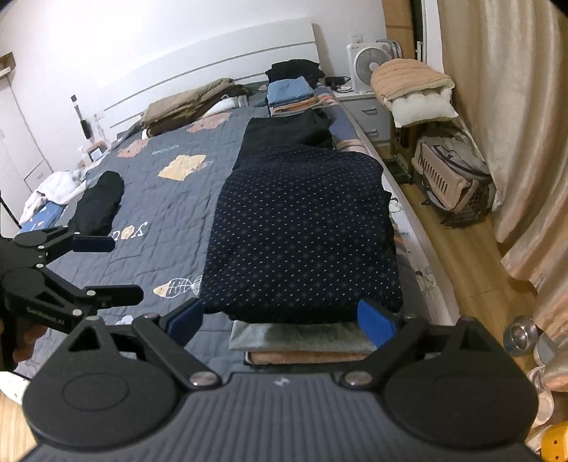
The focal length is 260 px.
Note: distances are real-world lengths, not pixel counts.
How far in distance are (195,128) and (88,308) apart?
141.8 centimetres

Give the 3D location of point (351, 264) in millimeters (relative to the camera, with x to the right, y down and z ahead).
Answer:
(75, 28, 276)

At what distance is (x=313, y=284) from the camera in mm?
269

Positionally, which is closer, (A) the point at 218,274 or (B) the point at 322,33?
(A) the point at 218,274

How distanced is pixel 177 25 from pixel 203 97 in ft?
2.191

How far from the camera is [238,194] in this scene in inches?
12.95

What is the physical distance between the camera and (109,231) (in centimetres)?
79.4

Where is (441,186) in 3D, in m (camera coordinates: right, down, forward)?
(0.752, -0.240, 1.058)

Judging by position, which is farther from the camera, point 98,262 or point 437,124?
point 437,124

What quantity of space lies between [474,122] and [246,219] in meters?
1.203

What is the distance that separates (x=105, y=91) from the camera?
1.528 meters

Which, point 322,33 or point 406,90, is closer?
point 406,90

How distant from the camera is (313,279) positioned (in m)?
0.271

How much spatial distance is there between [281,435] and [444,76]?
146.9cm

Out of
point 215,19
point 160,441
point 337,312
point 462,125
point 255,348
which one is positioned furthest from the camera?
point 215,19

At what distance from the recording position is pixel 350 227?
0.940 feet

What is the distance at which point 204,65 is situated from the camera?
1485 mm

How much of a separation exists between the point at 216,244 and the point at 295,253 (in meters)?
0.098

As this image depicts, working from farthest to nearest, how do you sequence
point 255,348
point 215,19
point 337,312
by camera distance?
point 215,19 → point 255,348 → point 337,312

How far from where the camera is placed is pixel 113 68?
1.428 m

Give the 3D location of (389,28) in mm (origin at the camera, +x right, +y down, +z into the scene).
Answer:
(706, -1365, 1205)

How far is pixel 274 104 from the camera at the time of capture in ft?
3.275

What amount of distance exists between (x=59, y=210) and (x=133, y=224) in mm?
893
